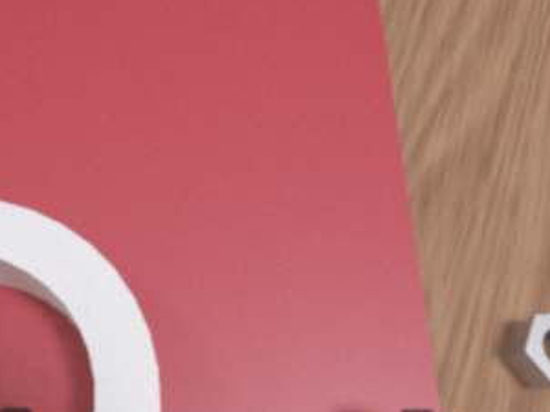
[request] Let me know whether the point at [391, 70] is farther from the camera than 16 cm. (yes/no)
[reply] Yes.
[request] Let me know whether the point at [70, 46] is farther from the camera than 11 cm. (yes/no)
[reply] Yes.
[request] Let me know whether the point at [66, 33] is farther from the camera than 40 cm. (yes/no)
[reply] No.
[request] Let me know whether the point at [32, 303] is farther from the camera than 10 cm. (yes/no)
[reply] Yes.
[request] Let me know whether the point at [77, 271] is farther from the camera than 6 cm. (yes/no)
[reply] Yes.
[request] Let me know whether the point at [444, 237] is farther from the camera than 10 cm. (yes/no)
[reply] Yes.
